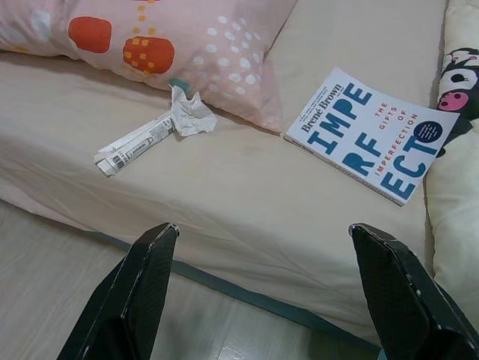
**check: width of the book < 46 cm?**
yes

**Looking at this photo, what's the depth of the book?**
The z-distance from the camera to the book is 46.3 cm.

